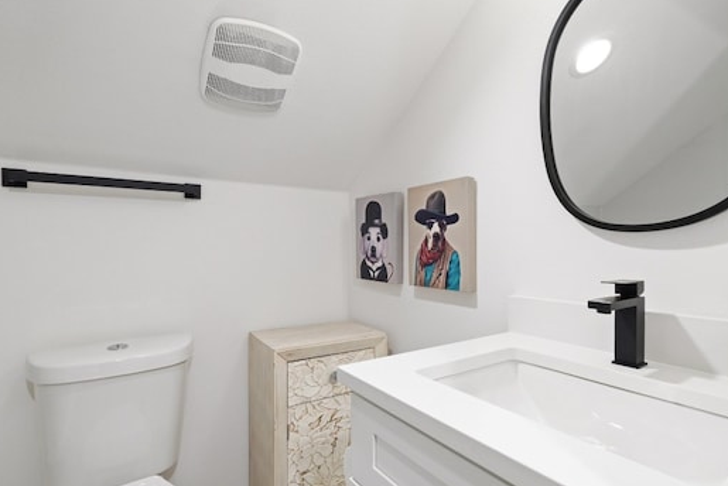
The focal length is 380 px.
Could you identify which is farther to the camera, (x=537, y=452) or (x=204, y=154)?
(x=204, y=154)

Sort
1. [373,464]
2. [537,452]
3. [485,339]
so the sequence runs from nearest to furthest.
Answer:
[537,452]
[373,464]
[485,339]

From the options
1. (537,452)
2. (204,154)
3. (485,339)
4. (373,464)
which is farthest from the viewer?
(204,154)

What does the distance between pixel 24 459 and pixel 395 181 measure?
1.48 m

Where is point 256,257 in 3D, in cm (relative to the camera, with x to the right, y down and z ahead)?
(-43, 6, 154)

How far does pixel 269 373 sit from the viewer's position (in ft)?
4.10

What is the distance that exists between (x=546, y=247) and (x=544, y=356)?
0.29 metres

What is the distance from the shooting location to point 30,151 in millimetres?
1168

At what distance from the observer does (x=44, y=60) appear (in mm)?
997

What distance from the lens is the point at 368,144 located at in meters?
1.53

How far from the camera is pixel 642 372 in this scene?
66 cm

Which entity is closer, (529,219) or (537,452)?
(537,452)

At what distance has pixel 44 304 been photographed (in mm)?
1186

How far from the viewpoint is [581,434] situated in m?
0.68

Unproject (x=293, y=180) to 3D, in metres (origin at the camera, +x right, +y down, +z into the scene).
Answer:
(-0.29, -0.26, 1.58)

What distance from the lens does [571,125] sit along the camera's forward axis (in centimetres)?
90

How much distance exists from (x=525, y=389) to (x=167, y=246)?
4.03 ft

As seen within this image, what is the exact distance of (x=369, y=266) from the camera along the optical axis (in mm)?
1521

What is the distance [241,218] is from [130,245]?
1.25 ft

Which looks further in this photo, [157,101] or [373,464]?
[157,101]

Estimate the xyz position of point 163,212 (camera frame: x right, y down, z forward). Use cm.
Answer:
(-71, -10, 137)

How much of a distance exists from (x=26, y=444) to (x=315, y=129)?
1354 mm

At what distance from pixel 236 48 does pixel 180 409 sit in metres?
1.11
